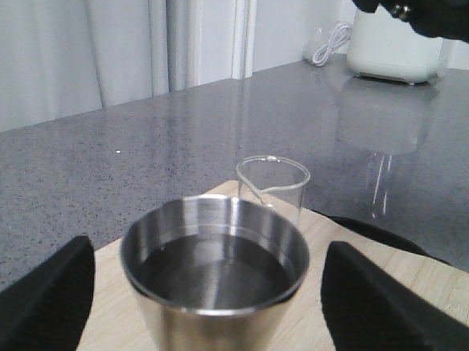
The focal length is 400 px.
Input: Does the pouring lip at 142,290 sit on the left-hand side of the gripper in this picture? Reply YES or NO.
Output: YES
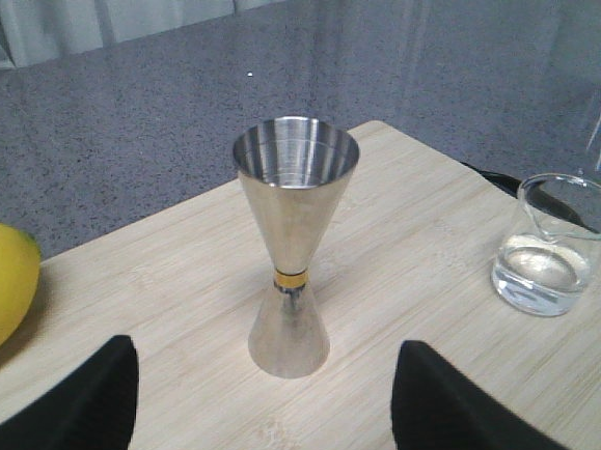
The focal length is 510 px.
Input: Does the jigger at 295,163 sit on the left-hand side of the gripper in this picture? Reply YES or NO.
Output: NO
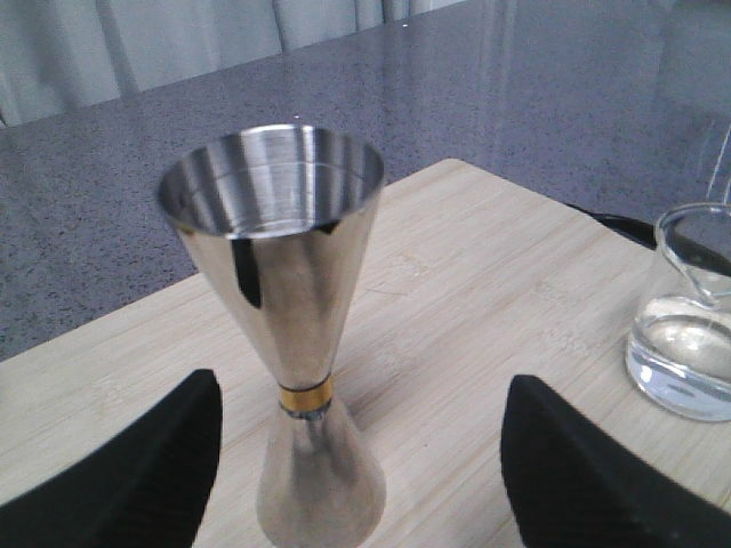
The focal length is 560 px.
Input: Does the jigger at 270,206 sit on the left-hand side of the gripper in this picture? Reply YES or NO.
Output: YES
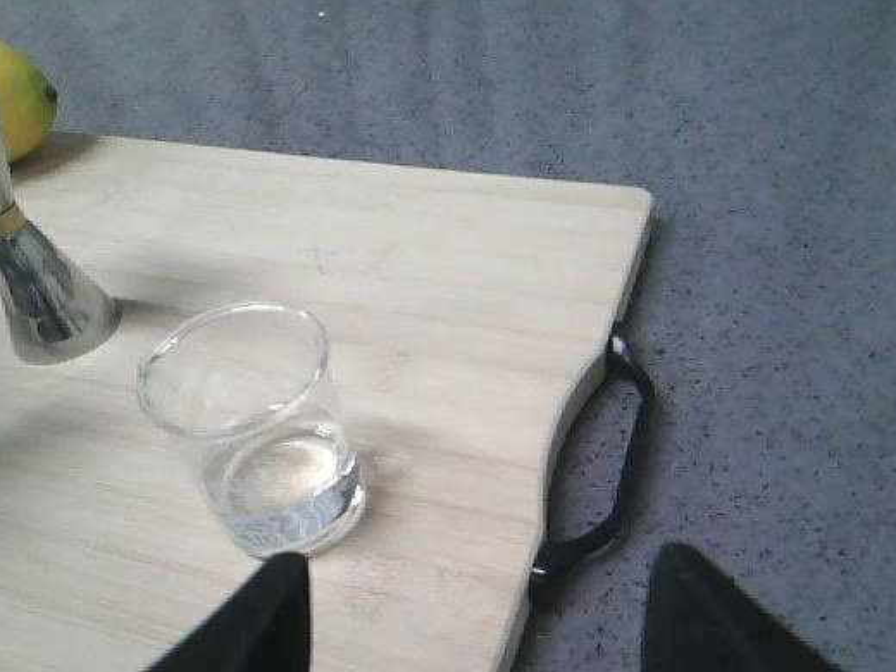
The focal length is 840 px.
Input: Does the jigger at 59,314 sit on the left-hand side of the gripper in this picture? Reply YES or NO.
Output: YES
